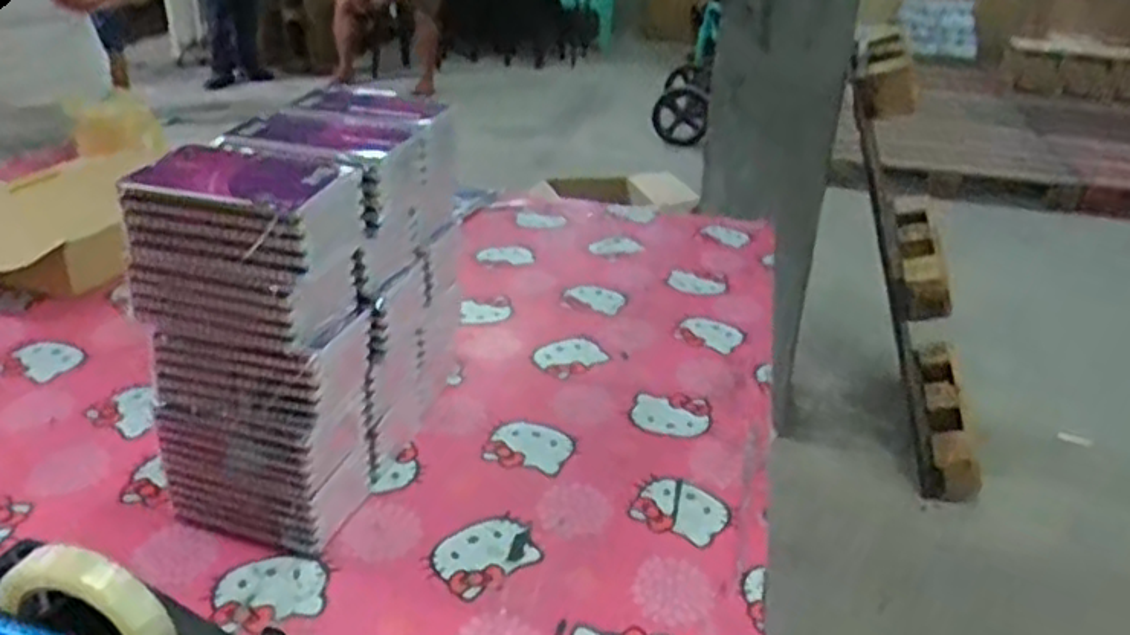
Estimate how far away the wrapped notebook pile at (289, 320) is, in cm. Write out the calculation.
Endpoints: (315, 89), (315, 556)
True size: about 39.3 cm
Apparent size = 556 - 89 = 467 px
Focal length: about 900 px
Depth = focal length * true size / apparent size = 900 * 39.3 / 467 = 75.7 cm
